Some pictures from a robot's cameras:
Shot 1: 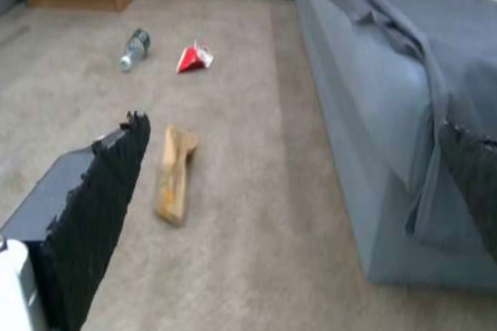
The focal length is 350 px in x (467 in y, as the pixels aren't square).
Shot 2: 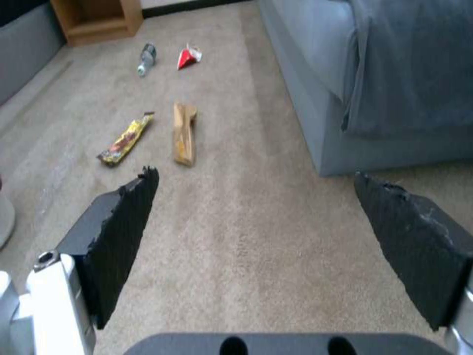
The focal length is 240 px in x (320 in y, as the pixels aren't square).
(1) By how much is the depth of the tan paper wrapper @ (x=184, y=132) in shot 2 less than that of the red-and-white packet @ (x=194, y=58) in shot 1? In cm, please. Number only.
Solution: 48.2
